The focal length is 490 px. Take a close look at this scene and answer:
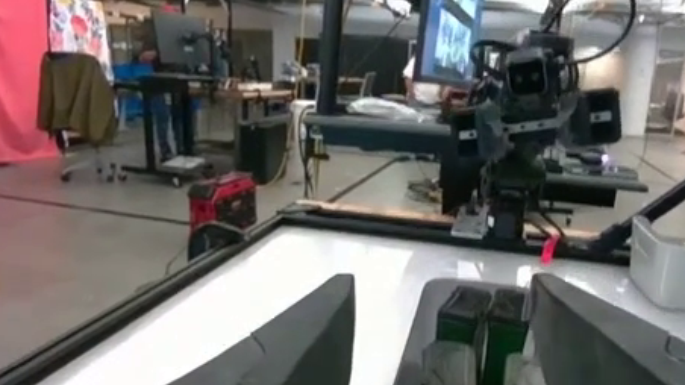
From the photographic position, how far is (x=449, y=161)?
1.11 metres

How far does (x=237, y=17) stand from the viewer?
16.438 ft

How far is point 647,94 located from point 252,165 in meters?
3.37

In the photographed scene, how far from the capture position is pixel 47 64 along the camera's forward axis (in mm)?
3768

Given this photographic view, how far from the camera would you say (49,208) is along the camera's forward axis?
3.75 metres

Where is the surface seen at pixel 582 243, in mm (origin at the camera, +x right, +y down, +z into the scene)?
(362, 76, 700)

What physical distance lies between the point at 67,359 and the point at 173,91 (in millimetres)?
3945

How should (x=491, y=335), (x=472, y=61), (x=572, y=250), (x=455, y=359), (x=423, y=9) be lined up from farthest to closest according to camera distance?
(x=472, y=61) → (x=423, y=9) → (x=572, y=250) → (x=491, y=335) → (x=455, y=359)

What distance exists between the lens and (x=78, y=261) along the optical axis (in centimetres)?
283.6

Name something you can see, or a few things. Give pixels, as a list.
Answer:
- holder (481,363)

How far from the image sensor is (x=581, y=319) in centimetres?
7.7

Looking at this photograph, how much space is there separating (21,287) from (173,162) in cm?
195.2

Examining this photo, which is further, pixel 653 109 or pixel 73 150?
pixel 73 150

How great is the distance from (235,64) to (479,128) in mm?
4677

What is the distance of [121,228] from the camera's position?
3.38 meters

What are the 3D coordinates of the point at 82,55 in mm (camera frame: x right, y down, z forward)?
(-1866, -990, 3817)

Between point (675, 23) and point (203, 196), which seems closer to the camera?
point (203, 196)

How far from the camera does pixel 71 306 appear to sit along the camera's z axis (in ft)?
7.63
